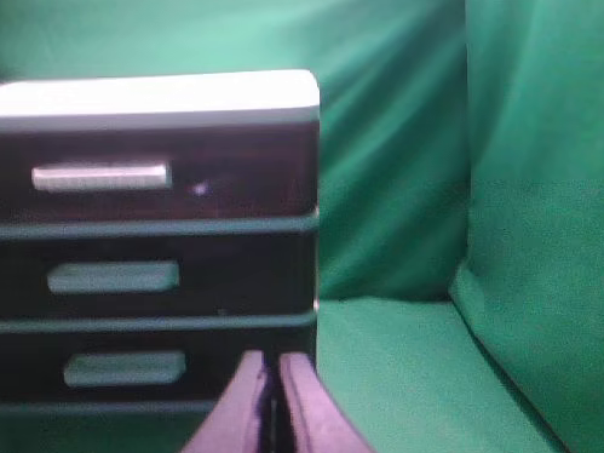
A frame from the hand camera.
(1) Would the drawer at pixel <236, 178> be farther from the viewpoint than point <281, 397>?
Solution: Yes.
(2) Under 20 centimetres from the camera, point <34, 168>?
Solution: No.
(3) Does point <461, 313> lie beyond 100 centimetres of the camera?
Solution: No.
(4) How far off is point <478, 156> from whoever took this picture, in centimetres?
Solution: 67.1
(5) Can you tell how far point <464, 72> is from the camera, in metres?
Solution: 0.688
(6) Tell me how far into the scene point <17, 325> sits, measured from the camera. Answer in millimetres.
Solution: 508
